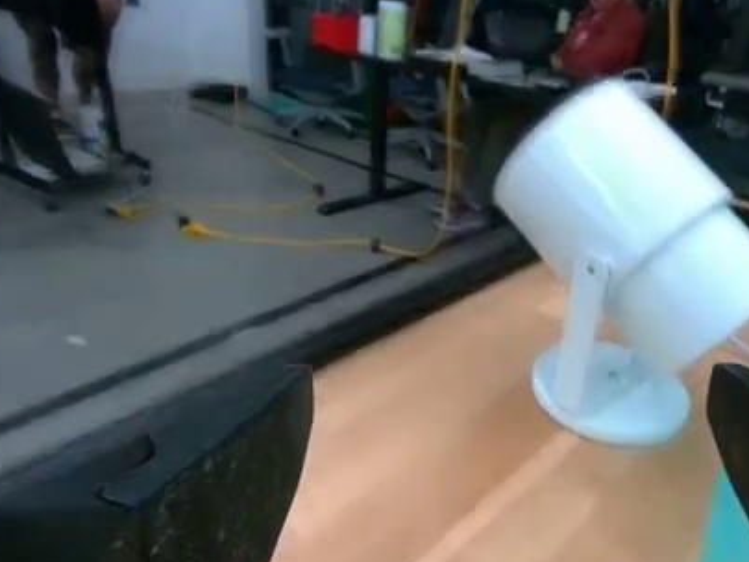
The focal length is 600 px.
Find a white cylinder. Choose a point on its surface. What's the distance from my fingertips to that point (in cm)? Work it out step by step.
Where the fingertips would meet: at (506, 394), depth ≈ 11.0 cm
White cylinder: at (607, 191), depth ≈ 31.6 cm
Ahead = object depth - fingertip depth = 31.6 - 11.0 = 20.6 cm
Right of the fingertips ≈ 7.2 cm
Down from the fingertips ≈ -7.1 cm
Distance = √(ahead² + right² + down²) = √(20.6² + 7.2² + (-7.1)²) = 22.9 cm
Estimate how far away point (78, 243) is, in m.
2.415
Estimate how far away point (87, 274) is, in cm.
219.6
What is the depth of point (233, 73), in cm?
421.4
